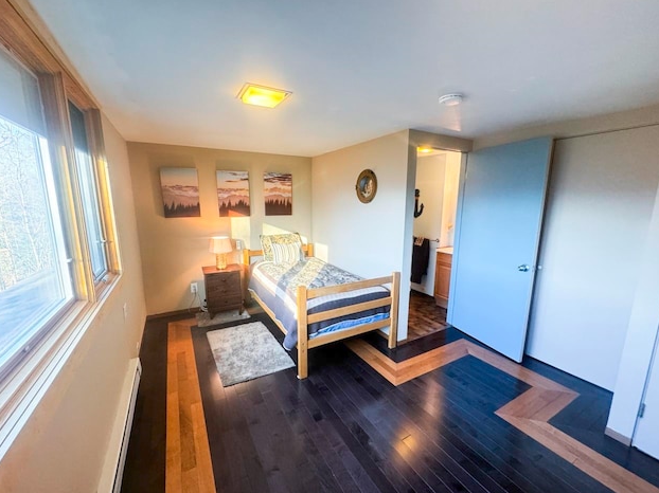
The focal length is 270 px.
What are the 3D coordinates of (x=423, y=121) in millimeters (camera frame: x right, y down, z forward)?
(811, -1090, 2396)

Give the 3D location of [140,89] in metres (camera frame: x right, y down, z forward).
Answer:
(-1.21, -1.01, 1.74)

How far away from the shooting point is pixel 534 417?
6.75 ft

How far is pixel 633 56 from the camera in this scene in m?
1.32

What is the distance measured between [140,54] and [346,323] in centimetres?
240

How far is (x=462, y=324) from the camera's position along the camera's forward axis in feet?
10.9

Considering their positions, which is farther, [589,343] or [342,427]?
[589,343]

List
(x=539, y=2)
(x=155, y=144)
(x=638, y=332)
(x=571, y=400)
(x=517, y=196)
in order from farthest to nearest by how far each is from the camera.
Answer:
(x=155, y=144)
(x=517, y=196)
(x=571, y=400)
(x=638, y=332)
(x=539, y=2)

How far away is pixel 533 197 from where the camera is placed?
8.35 feet

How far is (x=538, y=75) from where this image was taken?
152 cm

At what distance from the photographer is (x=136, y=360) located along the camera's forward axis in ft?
7.61

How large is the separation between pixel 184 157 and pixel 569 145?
13.6 feet

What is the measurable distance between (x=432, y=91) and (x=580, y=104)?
114 centimetres

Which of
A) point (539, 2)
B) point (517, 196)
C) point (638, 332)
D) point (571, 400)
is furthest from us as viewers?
point (517, 196)

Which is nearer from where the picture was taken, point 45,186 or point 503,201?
point 45,186

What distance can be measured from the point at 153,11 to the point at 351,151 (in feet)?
8.86

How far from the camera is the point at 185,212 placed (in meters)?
3.61

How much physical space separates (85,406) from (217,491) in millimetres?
815

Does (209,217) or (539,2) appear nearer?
(539,2)

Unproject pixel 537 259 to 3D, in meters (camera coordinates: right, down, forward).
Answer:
(2.01, 0.13, 2.68)

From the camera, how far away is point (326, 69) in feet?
4.81

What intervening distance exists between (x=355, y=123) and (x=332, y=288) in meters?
1.53

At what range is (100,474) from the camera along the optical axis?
1.35 metres
